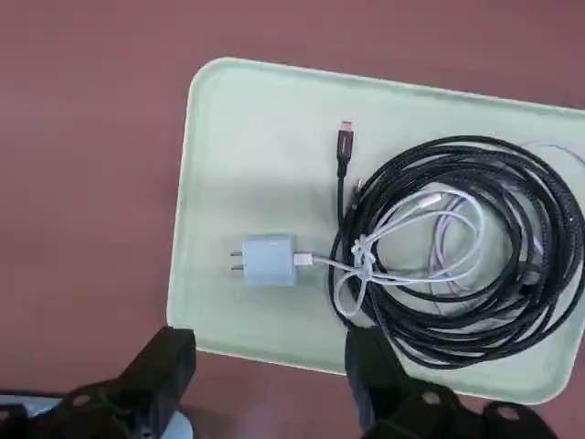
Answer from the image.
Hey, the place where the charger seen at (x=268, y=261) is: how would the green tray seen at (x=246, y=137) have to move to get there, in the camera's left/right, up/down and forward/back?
19 millimetres right, 110 millimetres down, 1 millimetre forward
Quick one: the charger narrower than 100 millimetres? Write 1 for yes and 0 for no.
1
